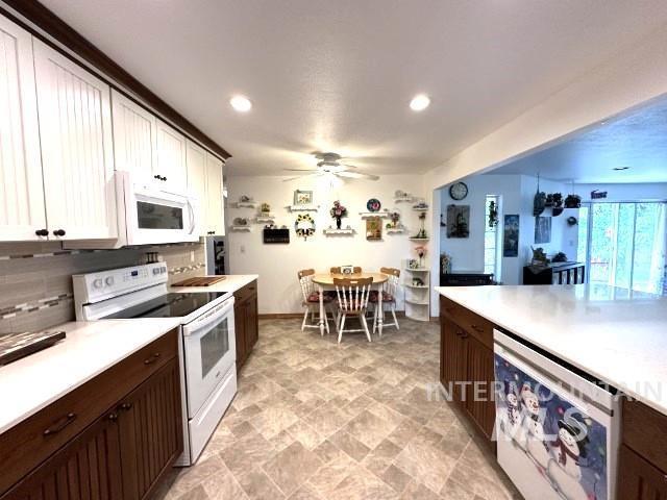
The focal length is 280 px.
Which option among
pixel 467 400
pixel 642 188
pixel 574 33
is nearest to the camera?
pixel 574 33

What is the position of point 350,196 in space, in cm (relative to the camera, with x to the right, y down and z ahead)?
(27, -86, 441)

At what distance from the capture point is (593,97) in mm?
1513

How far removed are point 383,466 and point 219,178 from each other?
3024 mm

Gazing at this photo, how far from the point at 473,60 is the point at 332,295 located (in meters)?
3.18

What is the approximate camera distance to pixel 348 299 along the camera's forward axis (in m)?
3.68

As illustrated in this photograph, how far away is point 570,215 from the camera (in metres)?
5.47

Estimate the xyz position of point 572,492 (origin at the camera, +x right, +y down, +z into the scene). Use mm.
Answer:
(918, 930, 1062)

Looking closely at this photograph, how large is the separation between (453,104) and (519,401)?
1.88 m

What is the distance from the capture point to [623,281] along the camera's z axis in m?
5.83

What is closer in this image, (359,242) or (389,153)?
(389,153)

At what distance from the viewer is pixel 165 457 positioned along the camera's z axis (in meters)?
1.45

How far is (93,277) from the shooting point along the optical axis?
1593mm

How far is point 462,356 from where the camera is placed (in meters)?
1.92

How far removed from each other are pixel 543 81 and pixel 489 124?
0.68 m

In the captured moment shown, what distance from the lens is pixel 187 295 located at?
2246 millimetres

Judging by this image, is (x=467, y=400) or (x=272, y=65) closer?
(x=272, y=65)

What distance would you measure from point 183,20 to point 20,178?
92cm

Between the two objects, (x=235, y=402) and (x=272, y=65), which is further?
(x=235, y=402)

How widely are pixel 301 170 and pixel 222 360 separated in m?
2.44

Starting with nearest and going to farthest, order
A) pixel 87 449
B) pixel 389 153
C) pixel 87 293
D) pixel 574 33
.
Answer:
pixel 87 449, pixel 574 33, pixel 87 293, pixel 389 153

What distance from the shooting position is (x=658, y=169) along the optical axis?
168 inches

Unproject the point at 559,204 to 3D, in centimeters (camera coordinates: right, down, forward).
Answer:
(400, -80, 491)
